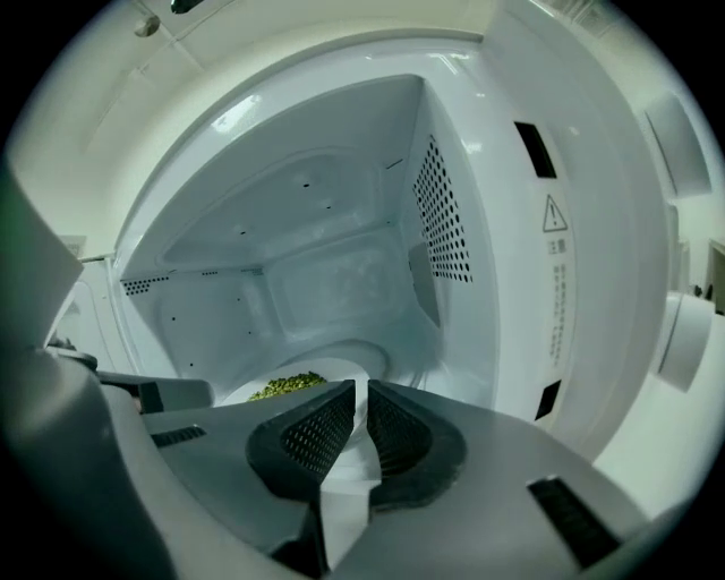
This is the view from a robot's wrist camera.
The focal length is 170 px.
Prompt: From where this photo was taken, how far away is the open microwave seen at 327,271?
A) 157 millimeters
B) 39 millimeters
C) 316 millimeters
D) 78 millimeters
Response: C

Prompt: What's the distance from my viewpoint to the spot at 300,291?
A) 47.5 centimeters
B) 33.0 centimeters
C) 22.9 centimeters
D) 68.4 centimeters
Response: B

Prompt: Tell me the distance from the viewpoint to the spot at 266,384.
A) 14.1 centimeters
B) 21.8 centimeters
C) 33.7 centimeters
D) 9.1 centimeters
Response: A

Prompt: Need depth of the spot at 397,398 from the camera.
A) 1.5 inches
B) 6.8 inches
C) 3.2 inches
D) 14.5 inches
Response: C

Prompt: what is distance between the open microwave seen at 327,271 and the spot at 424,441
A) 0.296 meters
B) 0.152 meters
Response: A

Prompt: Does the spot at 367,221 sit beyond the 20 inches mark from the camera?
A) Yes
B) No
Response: B

